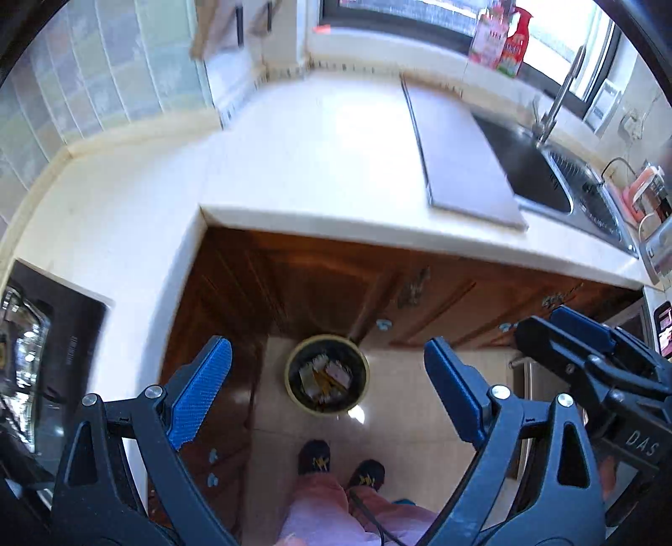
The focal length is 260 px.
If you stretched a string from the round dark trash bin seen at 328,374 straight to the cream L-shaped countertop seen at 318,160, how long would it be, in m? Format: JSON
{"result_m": 0.68}
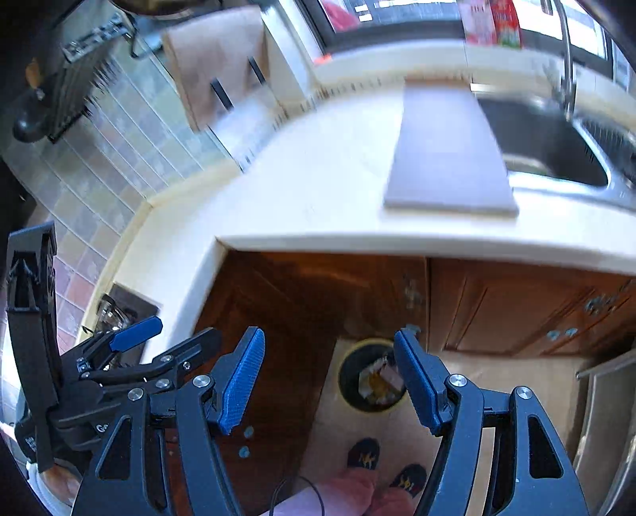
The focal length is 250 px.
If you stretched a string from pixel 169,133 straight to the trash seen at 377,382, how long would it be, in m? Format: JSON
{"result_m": 0.95}
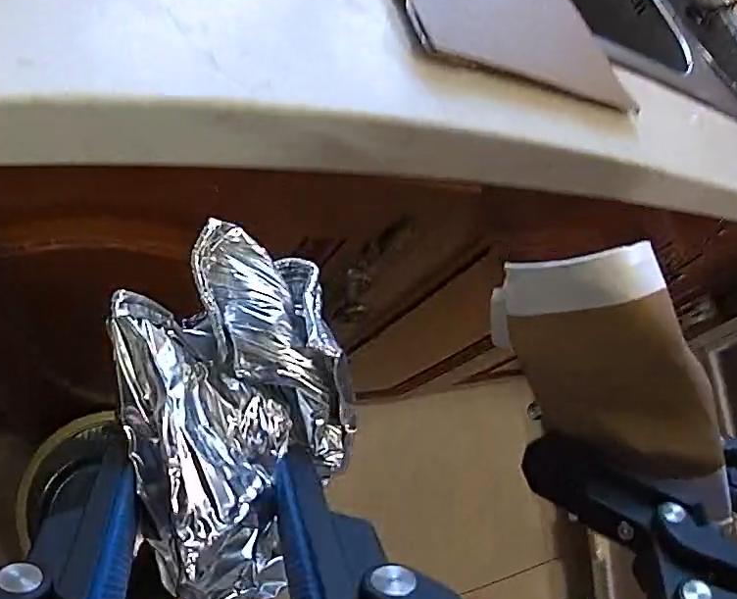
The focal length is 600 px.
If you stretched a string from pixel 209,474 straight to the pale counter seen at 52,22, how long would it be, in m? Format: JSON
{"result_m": 0.16}
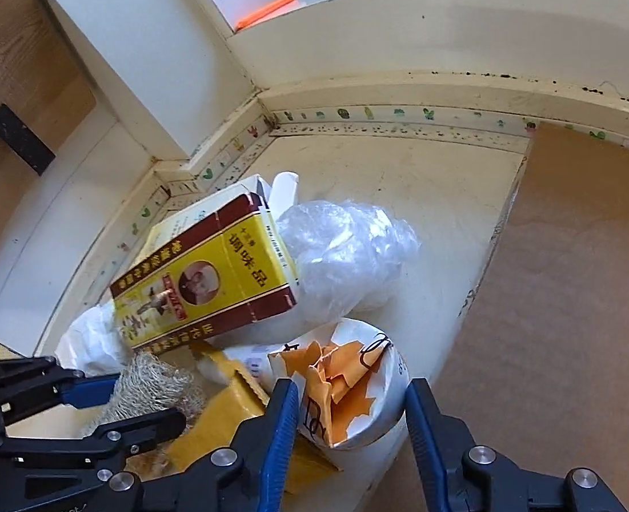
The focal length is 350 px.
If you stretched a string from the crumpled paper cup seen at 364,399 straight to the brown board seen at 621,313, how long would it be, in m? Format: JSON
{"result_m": 0.12}
